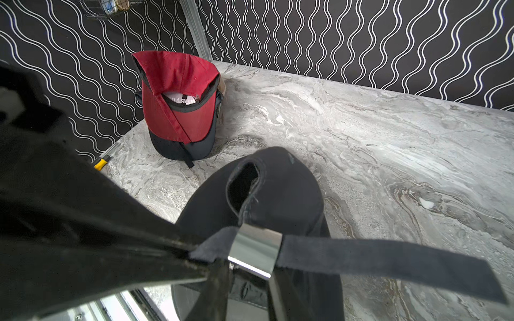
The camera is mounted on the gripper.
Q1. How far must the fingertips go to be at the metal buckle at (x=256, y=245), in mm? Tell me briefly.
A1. The separation between the fingertips and the metal buckle at (x=256, y=245) measures 27 millimeters.

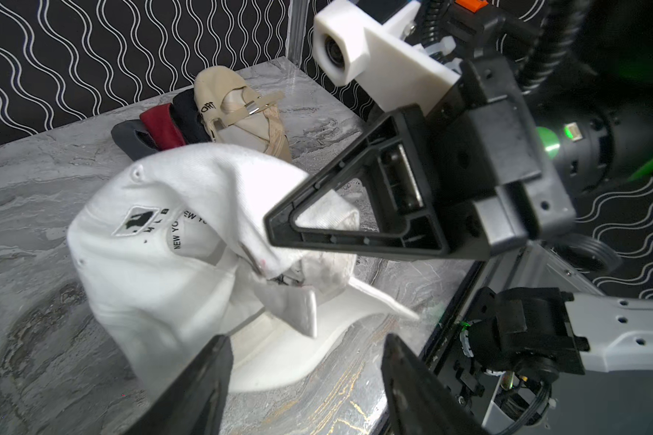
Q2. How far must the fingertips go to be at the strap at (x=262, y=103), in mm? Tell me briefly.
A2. The separation between the fingertips and the strap at (x=262, y=103) measures 434 millimeters.

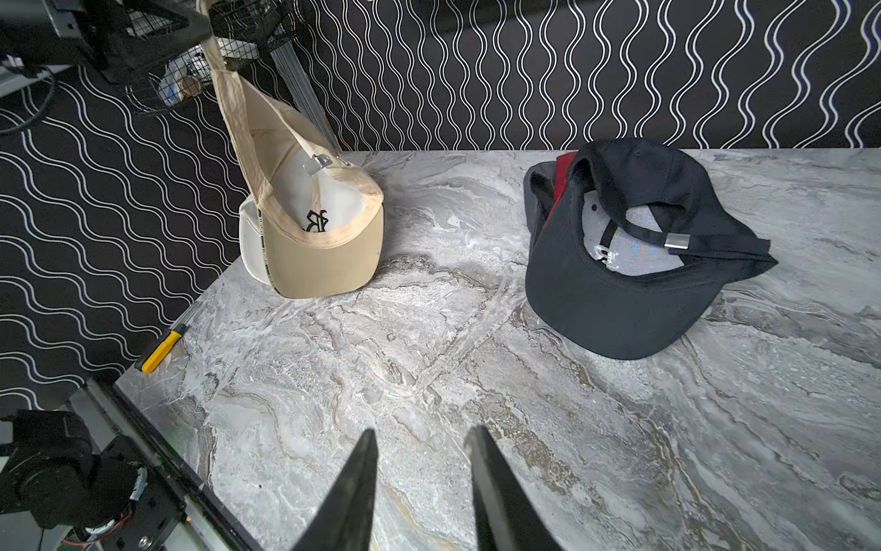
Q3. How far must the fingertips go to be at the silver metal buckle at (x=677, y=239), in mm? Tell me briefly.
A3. The separation between the fingertips and the silver metal buckle at (x=677, y=239) measures 380 millimeters.

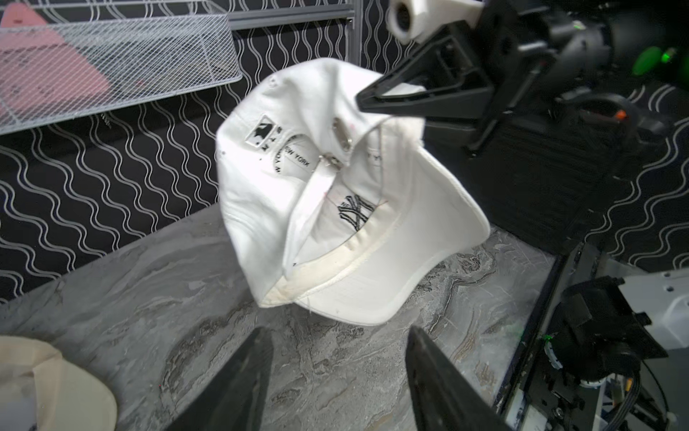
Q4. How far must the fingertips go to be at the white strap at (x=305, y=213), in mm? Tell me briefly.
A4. The separation between the fingertips and the white strap at (x=305, y=213) measures 122 millimeters.

